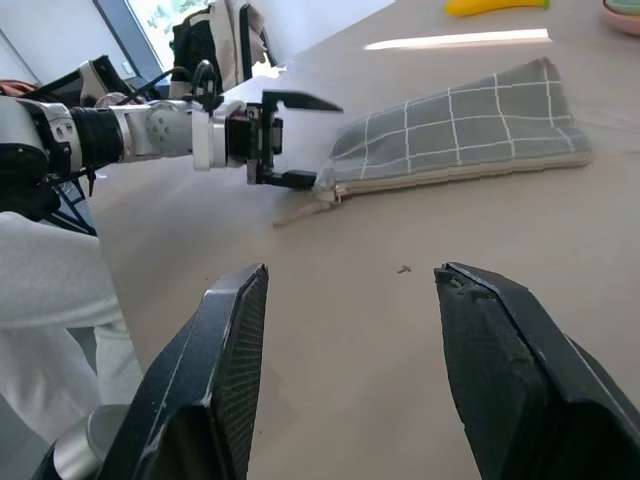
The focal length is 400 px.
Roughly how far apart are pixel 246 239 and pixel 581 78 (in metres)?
0.341

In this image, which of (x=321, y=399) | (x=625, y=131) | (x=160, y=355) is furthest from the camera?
(x=625, y=131)

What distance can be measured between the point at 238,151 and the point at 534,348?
34.4 cm

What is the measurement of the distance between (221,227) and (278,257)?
3.64 inches

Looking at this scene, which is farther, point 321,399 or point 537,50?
point 537,50

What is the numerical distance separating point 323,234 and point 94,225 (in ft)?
1.129

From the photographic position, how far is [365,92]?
50.7 cm

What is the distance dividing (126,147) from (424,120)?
28.7 centimetres

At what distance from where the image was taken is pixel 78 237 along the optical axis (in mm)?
735

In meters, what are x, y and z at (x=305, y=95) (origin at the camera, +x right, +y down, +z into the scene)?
(-0.008, -0.135, 0.367)

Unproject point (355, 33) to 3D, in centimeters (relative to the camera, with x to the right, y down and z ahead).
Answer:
(8.0, -40.1, 75.9)

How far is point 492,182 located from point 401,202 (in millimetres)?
70

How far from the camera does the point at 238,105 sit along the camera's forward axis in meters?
0.377

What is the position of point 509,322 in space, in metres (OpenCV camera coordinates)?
(0.033, 0.014, 0.067)

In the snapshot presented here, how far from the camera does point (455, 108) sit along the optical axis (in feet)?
1.165

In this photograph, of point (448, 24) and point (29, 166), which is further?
point (448, 24)

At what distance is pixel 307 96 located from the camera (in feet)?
1.206

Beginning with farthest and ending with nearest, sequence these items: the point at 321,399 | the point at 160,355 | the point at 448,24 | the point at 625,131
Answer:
the point at 448,24, the point at 625,131, the point at 321,399, the point at 160,355

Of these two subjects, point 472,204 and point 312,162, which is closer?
point 472,204

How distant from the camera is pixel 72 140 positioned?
1.130ft

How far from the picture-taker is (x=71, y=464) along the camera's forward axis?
1.153 feet

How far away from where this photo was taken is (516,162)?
29.6cm

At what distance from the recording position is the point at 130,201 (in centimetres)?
52.5
